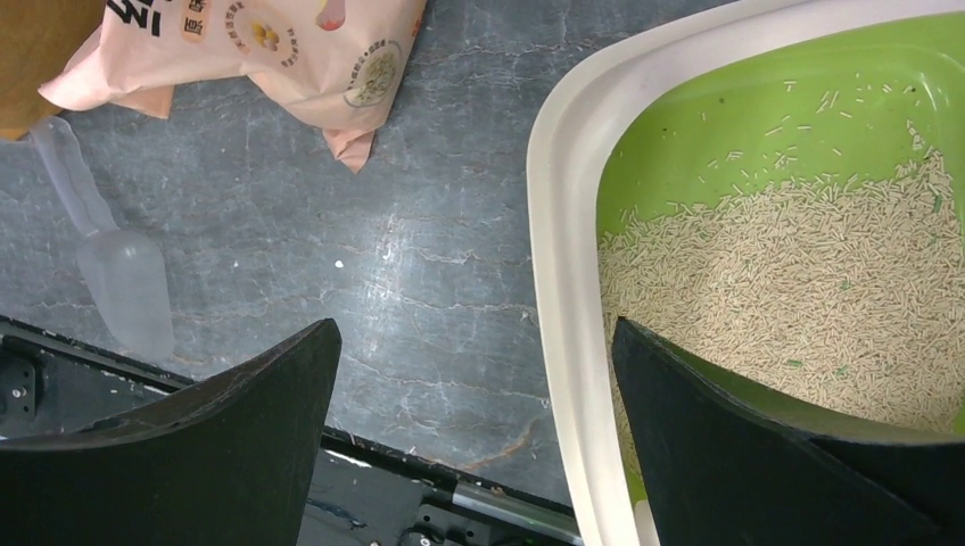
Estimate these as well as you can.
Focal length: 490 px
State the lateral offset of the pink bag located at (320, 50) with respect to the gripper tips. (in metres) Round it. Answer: 0.09 m to the left.
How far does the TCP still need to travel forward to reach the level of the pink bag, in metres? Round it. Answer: 0.19 m.
